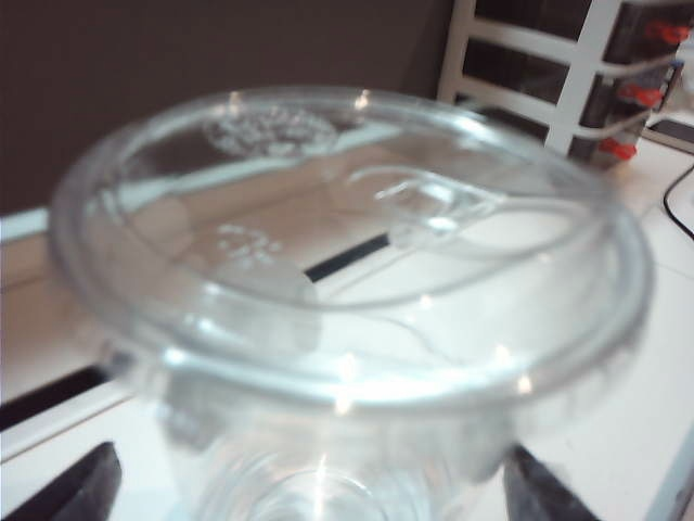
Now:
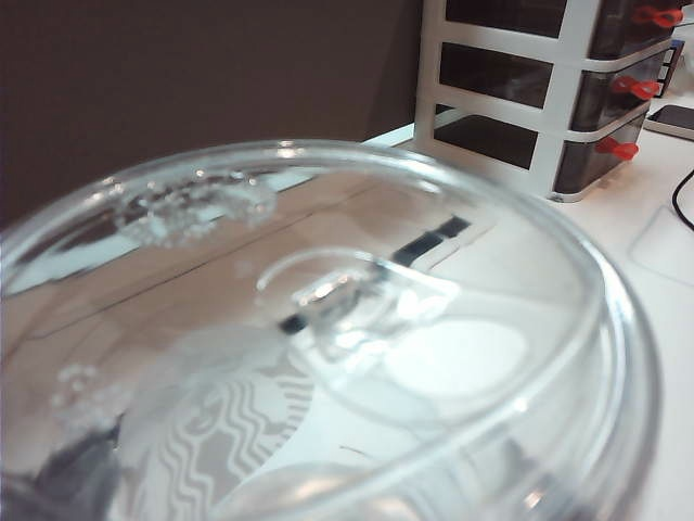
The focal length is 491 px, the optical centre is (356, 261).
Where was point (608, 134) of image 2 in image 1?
[612, 134]
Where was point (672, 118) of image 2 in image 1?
[668, 130]
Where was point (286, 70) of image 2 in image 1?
[329, 46]
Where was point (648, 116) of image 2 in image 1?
[647, 126]
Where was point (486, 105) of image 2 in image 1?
[504, 97]
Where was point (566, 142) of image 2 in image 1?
[574, 137]
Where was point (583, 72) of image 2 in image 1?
[597, 74]
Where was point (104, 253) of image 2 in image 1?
[153, 196]
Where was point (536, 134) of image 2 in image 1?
[548, 126]
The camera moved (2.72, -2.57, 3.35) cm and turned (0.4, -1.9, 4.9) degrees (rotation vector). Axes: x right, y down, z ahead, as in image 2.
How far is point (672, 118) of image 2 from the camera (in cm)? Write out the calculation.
Same point in image 1: (668, 130)
Lens distortion: small
Without the rotation = (668, 130) rotated by (-0.4, 1.9, -4.9) degrees = (678, 104)
Parallax in y = 104 − 118 = -14 px
Pixels from centre = 104 − 261 = -157 px
Depth = (focal length × move down − pixels from centre × move ahead) ÷ parallax = (491 × (-2.57) − (-157) × 3.35) ÷ (-14) = (-1261.87 − (-525.95)) ÷ (-14) = -735.92 ÷ (-14) = 52.6 cm
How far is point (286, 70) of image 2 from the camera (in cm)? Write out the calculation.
Same point in image 1: (329, 46)
Lens distortion: small
Without the rotation = (329, 46) rotated by (-0.4, 1.9, -4.9) degrees = (327, 53)
Parallax in x = 327 − 286 = 41 px
Pixels from centre = 327 − 356 = -29 px
Depth = (focal length × move right − pixels from centre × move ahead) ÷ parallax = (491 × 2.72 − (-29) × 3.35) ÷ 41 = (1335.52 − (-97.15)) ÷ 41 = 1432.67 ÷ 41 = 34.9 cm
